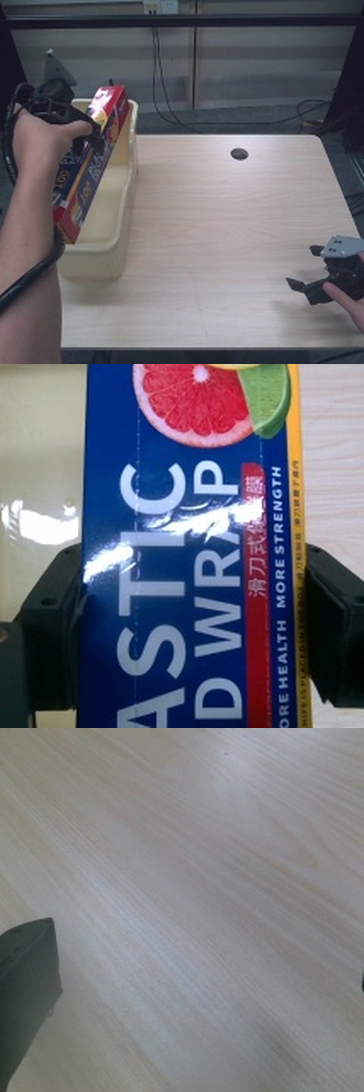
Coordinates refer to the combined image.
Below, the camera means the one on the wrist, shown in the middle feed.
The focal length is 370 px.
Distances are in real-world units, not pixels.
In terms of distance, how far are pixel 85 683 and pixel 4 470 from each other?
315mm

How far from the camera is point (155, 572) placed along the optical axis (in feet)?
0.274

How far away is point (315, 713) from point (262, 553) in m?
0.388

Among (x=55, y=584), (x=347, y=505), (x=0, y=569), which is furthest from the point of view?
(x=347, y=505)

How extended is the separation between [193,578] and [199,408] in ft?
0.136

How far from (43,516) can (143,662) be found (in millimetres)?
297

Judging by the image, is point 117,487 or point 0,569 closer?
point 117,487

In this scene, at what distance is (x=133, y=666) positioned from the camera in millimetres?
80

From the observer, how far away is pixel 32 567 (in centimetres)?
33.8

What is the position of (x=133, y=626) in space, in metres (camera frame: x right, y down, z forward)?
(-0.011, 0.018, 0.081)

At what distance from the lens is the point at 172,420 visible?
0.089 meters

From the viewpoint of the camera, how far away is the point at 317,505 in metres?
0.428

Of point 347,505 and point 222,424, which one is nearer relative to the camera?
point 222,424

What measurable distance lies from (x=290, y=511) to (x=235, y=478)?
0.015m

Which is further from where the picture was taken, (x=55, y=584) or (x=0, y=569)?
(x=0, y=569)

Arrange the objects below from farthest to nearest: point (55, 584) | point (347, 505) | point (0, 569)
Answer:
1. point (347, 505)
2. point (0, 569)
3. point (55, 584)

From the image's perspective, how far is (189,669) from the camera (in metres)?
0.081

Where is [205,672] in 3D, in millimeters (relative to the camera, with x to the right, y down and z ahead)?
(5, 28, 82)

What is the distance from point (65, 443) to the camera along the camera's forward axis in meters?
0.355

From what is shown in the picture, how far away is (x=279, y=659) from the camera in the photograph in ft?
0.278

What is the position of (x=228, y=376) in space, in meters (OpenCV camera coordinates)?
(0.011, -0.042, 0.092)

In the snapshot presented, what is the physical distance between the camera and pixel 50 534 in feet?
1.133

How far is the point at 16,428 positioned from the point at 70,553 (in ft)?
1.002
